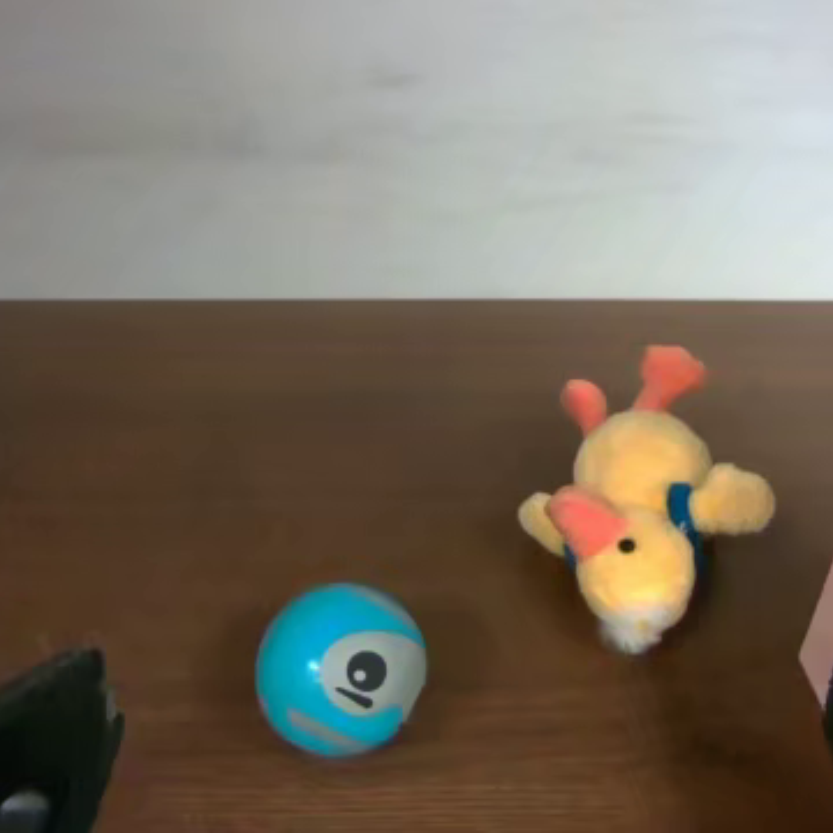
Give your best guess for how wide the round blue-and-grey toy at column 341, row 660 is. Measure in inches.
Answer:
Roughly 2.2 in.
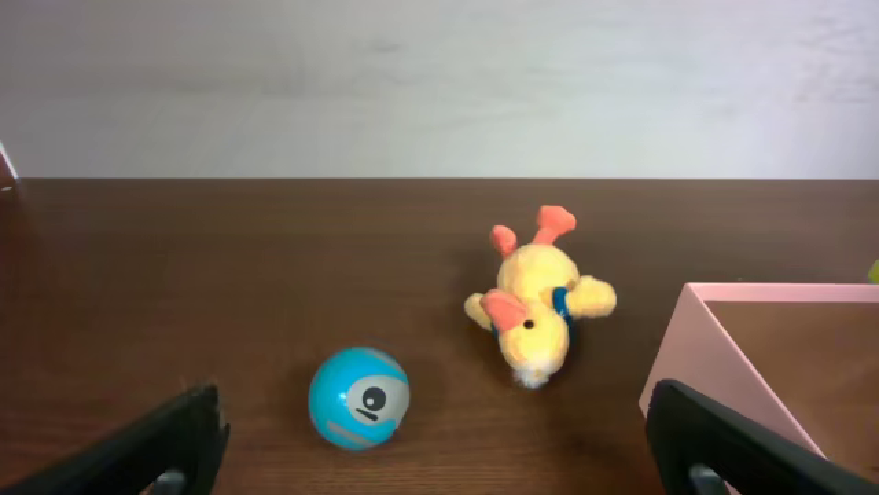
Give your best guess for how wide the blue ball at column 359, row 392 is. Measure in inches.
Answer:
Roughly 2.2 in.
